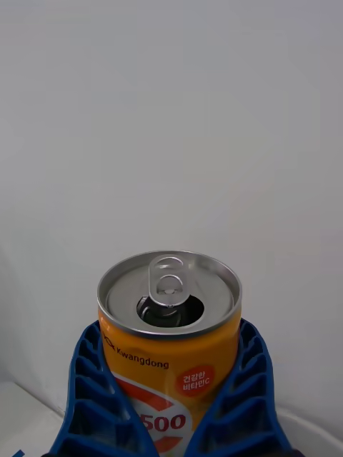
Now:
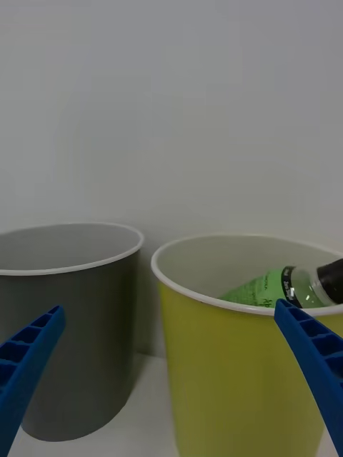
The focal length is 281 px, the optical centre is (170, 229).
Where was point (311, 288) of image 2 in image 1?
out of view
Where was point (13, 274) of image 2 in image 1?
out of view
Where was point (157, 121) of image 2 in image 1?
out of view
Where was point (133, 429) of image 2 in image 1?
out of view
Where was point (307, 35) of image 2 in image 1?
out of view
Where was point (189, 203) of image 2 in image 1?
out of view
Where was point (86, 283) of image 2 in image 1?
out of view
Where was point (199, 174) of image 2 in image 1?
out of view
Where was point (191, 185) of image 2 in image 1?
out of view
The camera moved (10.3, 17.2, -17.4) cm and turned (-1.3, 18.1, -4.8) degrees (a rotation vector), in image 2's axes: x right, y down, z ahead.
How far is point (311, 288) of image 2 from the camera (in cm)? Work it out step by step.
Match in image 1: out of view, so can't triangulate
Depth by eye ≈ 23.2 cm
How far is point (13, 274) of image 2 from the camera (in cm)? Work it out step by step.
Match in image 1: out of view, so can't triangulate
Depth by eye ≈ 25.6 cm
